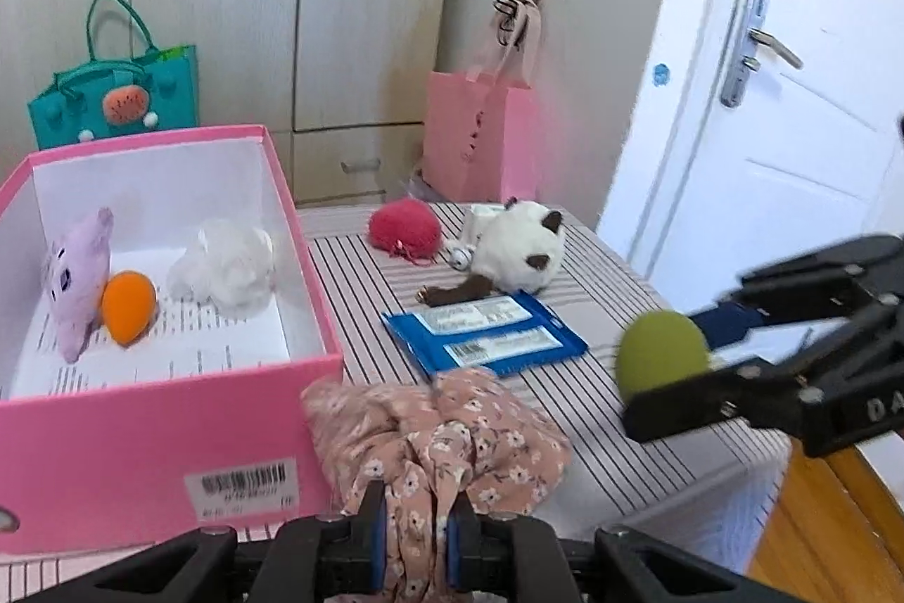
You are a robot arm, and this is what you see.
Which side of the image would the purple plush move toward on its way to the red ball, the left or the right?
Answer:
right
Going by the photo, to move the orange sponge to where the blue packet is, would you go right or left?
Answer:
right
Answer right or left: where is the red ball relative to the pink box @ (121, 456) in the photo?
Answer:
right
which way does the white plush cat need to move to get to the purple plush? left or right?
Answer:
left
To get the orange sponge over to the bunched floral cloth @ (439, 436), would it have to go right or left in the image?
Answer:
right
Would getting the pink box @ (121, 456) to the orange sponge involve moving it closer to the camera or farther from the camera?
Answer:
farther
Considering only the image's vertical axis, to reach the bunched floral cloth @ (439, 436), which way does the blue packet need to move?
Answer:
down
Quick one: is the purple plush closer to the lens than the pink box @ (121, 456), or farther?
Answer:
farther
